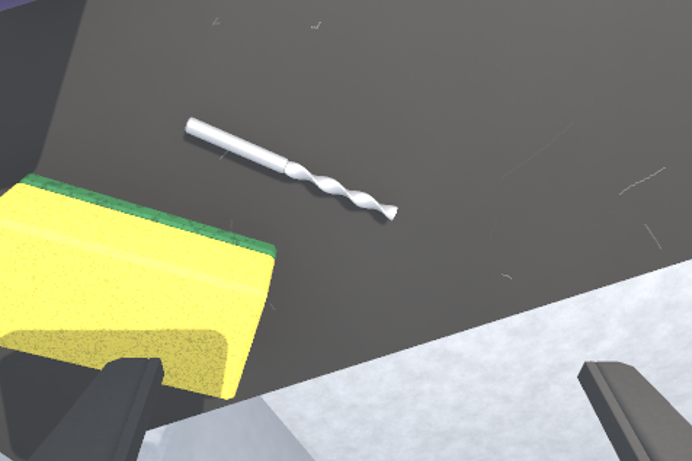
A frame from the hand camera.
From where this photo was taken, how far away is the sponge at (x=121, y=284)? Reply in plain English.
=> The depth is 15.7 cm.
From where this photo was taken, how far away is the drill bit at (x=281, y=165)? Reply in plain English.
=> The depth is 15.8 cm.
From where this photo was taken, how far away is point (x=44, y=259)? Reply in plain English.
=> The depth is 15.2 cm.
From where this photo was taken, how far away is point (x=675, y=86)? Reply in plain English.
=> The depth is 14.5 cm.
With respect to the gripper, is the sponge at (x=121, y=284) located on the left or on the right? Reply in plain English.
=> Left, as far as I can tell.
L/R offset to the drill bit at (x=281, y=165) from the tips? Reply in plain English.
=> 2.2 cm left.
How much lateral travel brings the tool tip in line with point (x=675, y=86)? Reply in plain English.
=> Just about 9.3 cm right.
